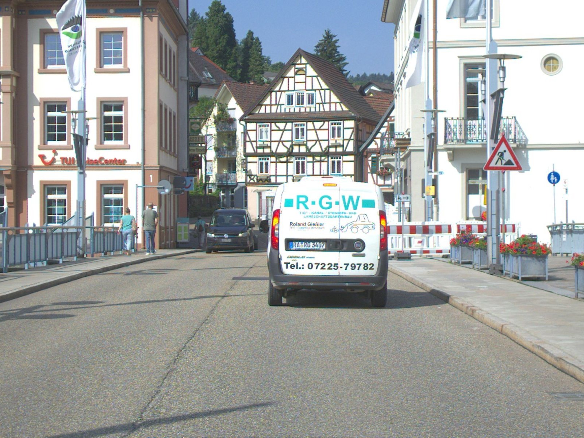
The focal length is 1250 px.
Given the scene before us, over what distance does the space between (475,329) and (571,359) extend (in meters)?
3.72

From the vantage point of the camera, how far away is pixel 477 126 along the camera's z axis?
4287cm

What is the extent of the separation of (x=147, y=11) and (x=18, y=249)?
86.8ft

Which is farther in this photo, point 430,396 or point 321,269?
point 321,269

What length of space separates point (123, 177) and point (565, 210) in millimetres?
19591

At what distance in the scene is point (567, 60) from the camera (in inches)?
1664

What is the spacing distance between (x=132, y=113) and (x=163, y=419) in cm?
4520

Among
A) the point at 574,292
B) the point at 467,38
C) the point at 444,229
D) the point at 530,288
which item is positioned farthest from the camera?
the point at 467,38

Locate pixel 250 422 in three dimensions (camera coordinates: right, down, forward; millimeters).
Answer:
(-288, 1418, 8767)

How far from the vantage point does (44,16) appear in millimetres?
53194

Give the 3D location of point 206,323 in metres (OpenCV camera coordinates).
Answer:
(-1.07, 1.31, 15.67)

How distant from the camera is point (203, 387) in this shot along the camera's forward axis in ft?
33.9

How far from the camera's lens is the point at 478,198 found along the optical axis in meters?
42.8

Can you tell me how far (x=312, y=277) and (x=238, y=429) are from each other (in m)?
9.39

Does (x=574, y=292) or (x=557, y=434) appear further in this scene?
(x=574, y=292)

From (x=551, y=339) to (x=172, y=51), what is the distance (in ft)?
142

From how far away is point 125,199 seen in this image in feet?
175

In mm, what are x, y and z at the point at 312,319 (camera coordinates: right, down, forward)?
(275, 1311, 16407)

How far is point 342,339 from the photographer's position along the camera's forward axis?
1393cm

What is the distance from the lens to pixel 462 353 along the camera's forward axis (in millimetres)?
12860

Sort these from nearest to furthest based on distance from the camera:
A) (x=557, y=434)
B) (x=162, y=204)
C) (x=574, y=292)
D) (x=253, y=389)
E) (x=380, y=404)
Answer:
1. (x=557, y=434)
2. (x=380, y=404)
3. (x=253, y=389)
4. (x=574, y=292)
5. (x=162, y=204)

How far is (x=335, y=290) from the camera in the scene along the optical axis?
1878cm
